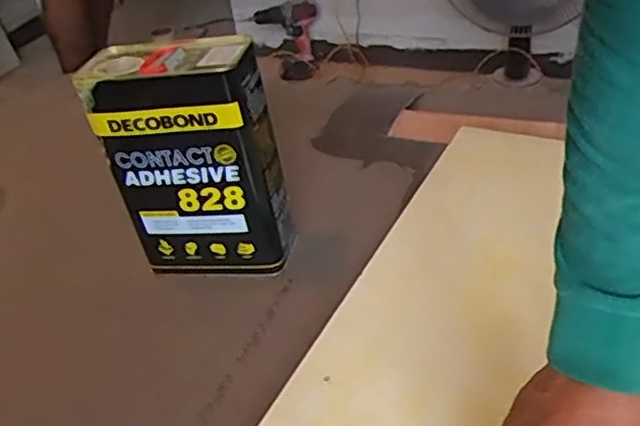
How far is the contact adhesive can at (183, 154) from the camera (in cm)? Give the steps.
Opposite edges: (181, 39), (181, 272)
Physical span ~ 25.4 cm
Apparent span = 272 - 39 = 233 px
Focal length ~ 640 px
Depth = focal length * physical span / apparent span = 640 * 25.4 / 233 = 69.8 cm
